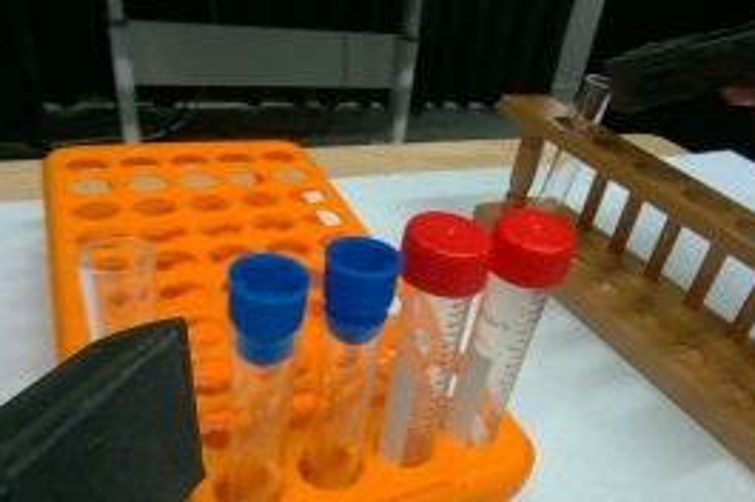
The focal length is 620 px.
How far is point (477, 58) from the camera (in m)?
2.46
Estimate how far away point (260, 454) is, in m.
0.15
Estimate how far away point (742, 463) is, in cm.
27.2
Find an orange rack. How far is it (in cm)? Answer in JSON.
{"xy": [229, 198], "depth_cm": 28.2}
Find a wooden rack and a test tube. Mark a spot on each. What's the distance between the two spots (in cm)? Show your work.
Wooden rack: pixel (736, 383), depth ≈ 29.3 cm
Test tube: pixel (531, 235), depth ≈ 14.8 cm
Difference in the image plane ≈ 12.9 cm
Depth difference = 29.3 - 14.8 = 14.5 cm
Total distance = √(difference in the image plane² + depth difference²) = √(12.9² + 14.5²) = 19.4 cm
